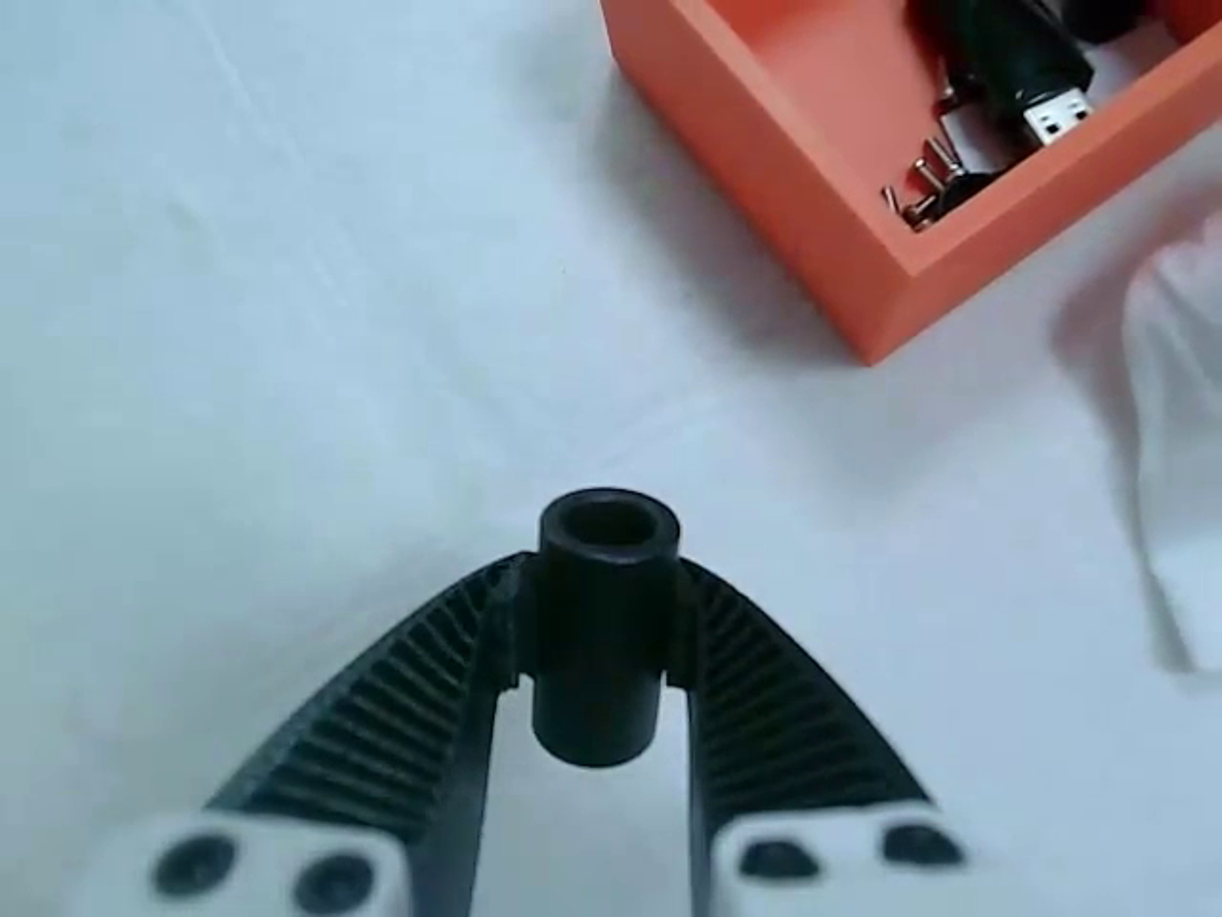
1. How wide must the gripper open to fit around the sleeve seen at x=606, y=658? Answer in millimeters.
The breadth of the sleeve seen at x=606, y=658 is about 21 millimeters.
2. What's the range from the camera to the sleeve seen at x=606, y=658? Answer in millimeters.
The range from the camera to the sleeve seen at x=606, y=658 is 123 millimeters.
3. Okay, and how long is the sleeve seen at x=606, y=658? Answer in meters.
The real-world length of the sleeve seen at x=606, y=658 comes to approximately 0.043 meters.
